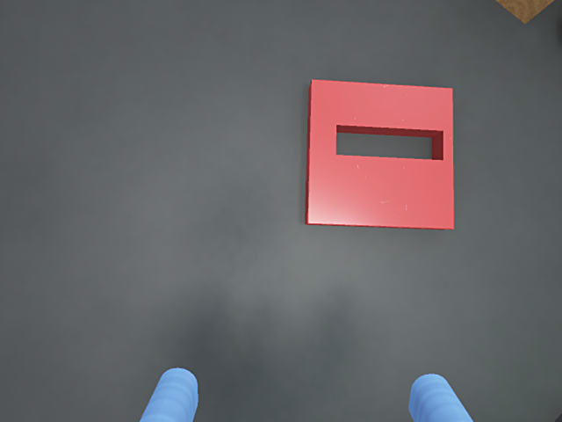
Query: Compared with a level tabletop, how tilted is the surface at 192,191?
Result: 0°.
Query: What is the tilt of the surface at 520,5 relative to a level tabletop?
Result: 90°.
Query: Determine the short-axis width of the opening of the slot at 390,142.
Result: 24 millimetres.
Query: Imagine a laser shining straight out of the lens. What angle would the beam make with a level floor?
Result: 84°.
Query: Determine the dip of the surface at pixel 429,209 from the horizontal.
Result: 0°.
